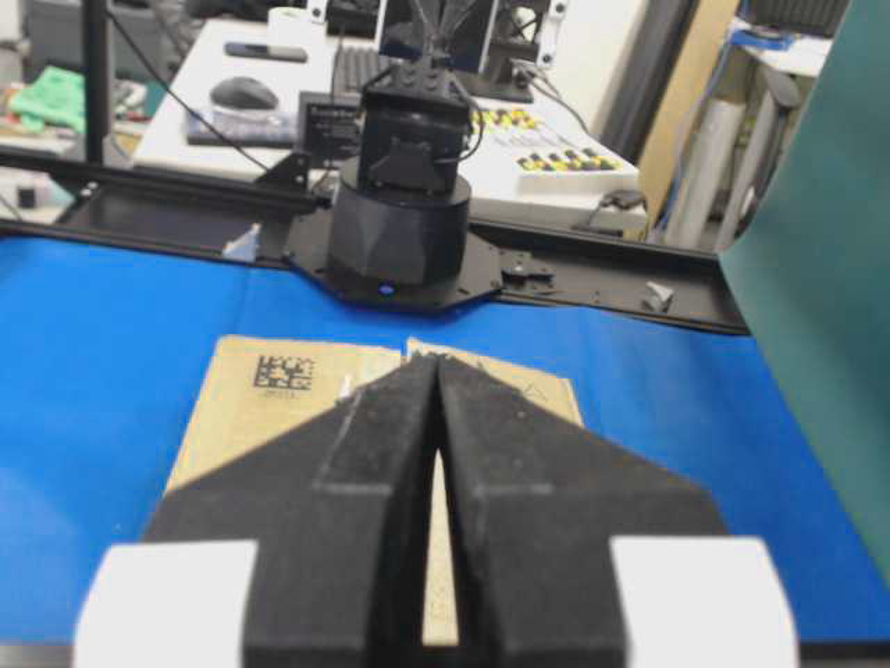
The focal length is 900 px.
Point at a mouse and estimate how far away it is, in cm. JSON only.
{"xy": [242, 93], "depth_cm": 124.6}
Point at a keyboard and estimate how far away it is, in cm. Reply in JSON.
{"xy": [359, 63], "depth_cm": 149.5}
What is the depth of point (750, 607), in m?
0.079
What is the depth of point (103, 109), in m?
0.931
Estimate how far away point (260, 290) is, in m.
0.779
